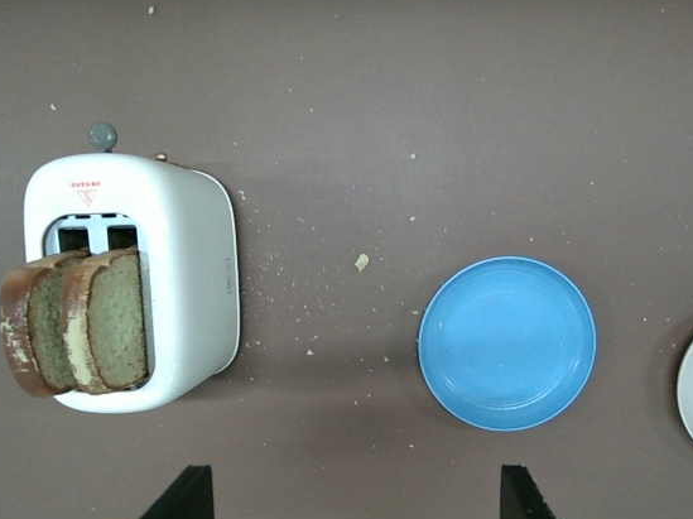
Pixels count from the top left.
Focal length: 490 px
What horizontal-and-vertical displacement aligns the gripper with the bread slice at (33,286)?
a. 24.3 centimeters to the left, then 5.0 centimeters up
b. 24.3 centimeters to the left, then 5.0 centimeters down
c. 24.3 centimeters to the right, then 5.0 centimeters down
d. 24.3 centimeters to the right, then 5.0 centimeters up
a. 24.3 centimeters to the left, then 5.0 centimeters up
What horizontal-and-vertical displacement aligns the gripper with the toaster?
a. 22.7 centimeters to the left, then 11.4 centimeters down
b. 22.7 centimeters to the right, then 11.4 centimeters up
c. 22.7 centimeters to the right, then 11.4 centimeters down
d. 22.7 centimeters to the left, then 11.4 centimeters up
d. 22.7 centimeters to the left, then 11.4 centimeters up
Advance the TCP 30 centimeters along its approach direction: would it remain short of the bread slice at (33,286)?
a. Yes
b. No
b. No
Check: the blue plate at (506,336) lies to the left of the end effector?
a. Yes
b. No
b. No
Tell me the distance between the camera and the toaster.
a. 86.1 centimeters
b. 39.9 centimeters
c. 18.5 centimeters
b. 39.9 centimeters
